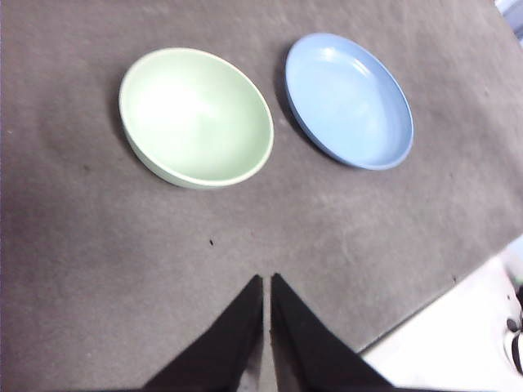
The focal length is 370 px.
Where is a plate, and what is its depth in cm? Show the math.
Location: (349, 100)
Edge pixels: (296, 41), (397, 164)
Size in the image = sqrt((397 - 296)**2 + (164 - 41)**2) = 159 px
Physical size ~ 20.1 cm
Depth = focal length * physical size / size in the image = 370 * 20.1 / 159 = 46.8 cm
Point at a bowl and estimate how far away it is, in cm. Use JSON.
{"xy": [197, 117], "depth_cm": 38.2}
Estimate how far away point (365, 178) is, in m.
0.472
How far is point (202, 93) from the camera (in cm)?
37.8
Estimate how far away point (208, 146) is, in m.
0.374
